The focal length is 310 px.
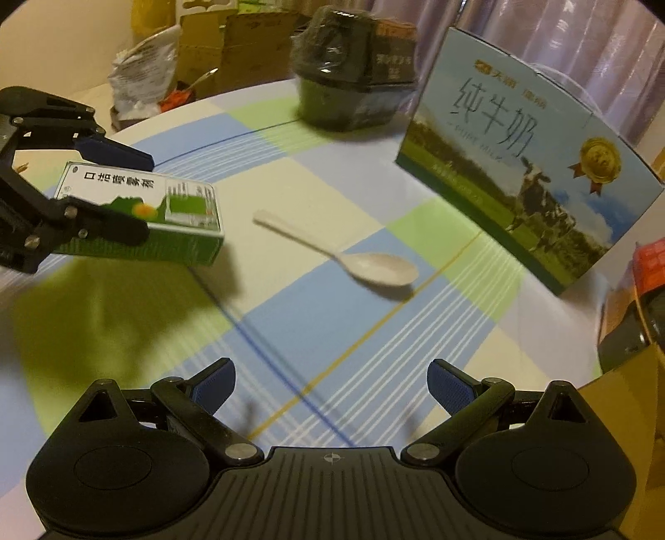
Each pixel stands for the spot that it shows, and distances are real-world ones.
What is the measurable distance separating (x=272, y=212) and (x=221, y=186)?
0.209 ft

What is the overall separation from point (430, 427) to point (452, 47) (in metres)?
0.35

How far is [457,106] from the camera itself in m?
0.27

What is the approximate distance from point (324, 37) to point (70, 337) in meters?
0.39

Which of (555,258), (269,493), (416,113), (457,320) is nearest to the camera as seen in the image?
(269,493)

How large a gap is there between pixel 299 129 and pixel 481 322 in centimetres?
32.5

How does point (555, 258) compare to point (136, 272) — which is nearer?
point (136, 272)

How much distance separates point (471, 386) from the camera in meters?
0.09

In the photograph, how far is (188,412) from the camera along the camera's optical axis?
0.07 meters

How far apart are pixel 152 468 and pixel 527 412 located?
0.10 metres

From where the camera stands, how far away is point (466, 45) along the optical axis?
0.728 feet

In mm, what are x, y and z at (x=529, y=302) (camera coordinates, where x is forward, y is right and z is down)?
(289, 216, 16)

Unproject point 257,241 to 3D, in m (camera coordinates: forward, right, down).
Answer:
(0.257, -0.062, -0.039)

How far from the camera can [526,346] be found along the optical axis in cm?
25.5

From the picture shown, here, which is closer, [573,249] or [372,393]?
[372,393]

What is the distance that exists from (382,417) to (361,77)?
35.9 centimetres

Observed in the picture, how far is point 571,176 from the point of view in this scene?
8.88 inches

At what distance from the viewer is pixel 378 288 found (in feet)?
0.84

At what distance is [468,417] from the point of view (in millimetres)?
69

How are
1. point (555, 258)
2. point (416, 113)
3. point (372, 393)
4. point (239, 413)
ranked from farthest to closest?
point (416, 113) → point (555, 258) → point (372, 393) → point (239, 413)

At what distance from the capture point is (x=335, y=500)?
0.04 metres

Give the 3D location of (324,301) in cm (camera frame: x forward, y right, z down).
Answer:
(23.8, -0.4, 1.1)

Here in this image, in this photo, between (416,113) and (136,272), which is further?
(416,113)
